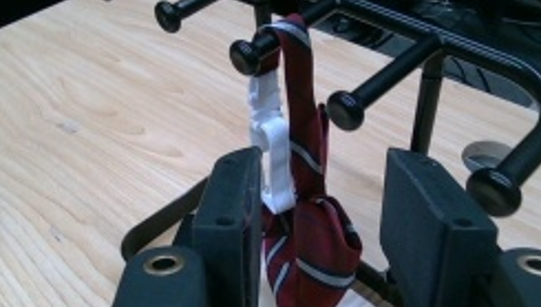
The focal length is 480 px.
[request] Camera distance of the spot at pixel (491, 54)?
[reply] 15 cm
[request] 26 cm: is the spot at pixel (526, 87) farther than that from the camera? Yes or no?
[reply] No
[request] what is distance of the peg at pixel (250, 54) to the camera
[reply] 16 cm
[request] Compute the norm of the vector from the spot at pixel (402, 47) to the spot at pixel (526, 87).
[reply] 165 cm
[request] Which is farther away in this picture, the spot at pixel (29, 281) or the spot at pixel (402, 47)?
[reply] The spot at pixel (402, 47)
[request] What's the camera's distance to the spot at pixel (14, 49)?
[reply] 55 cm
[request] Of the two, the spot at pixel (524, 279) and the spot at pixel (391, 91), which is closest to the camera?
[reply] The spot at pixel (524, 279)
